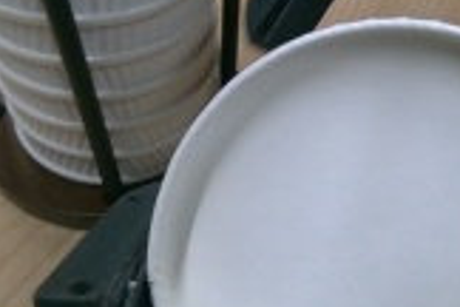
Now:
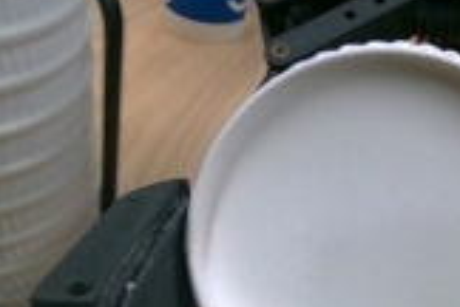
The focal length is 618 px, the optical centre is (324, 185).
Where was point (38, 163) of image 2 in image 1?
[159, 8]
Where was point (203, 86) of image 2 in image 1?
out of view
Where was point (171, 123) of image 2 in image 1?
out of view
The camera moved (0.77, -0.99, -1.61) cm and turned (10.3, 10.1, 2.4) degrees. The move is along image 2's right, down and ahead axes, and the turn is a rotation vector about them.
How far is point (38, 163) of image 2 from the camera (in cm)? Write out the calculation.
Match in image 1: (159, 8)
Lens distortion: small
Without the rotation = (159, 8) rotated by (-10.3, -10.1, -2.4) degrees = (38, 126)
Shift in y = 126 - 163 = -37 px
Pixels from centre = 126 - 185 = -59 px
Depth = (focal length × move down - pixels from centre × move ahead) / shift = (618 × (-0.99) - (-59) × (-1.61)) / (-37) = (-611.82 - 94.99) / (-37) = -706.81 / (-37) = 19.1 cm
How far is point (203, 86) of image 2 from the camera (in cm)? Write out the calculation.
Match in image 1: out of view, so can't triangulate
Depth ≈ 38.0 cm
